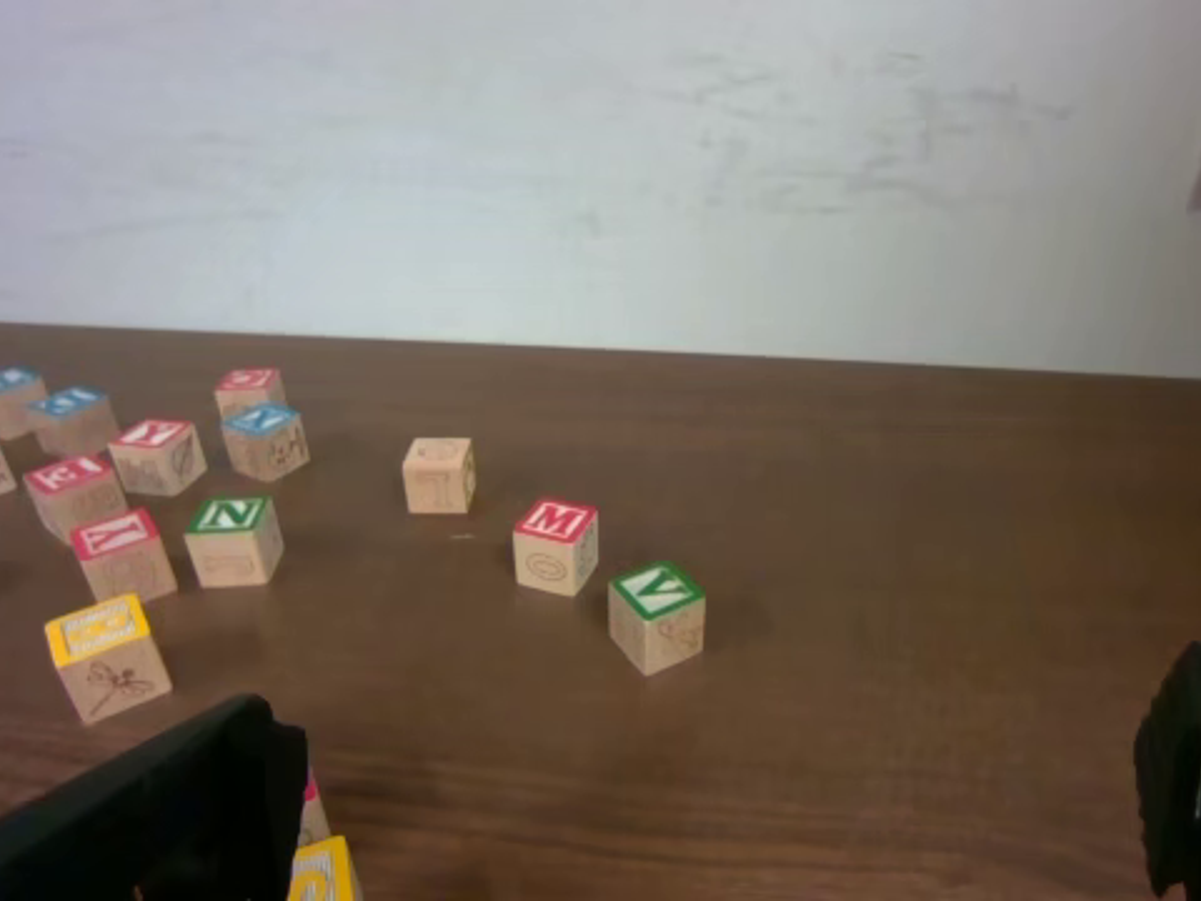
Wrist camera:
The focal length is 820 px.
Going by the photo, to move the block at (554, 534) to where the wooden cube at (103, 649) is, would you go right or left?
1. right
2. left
2. left
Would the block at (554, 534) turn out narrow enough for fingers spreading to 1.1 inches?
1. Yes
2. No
2. No
